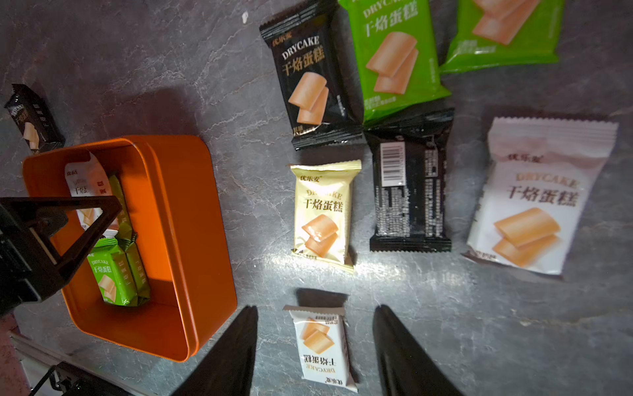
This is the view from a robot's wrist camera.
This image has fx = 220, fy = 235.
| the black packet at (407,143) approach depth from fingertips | 7.8 cm |
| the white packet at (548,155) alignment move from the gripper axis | 12.7 cm right, 5.1 cm up |
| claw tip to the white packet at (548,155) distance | 14.7 cm |
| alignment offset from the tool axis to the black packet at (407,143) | 5.9 cm right, 5.1 cm up |
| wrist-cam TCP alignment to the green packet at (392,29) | 4.6 cm right, 11.0 cm up |
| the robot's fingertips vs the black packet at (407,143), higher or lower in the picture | lower |
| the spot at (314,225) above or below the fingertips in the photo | above |
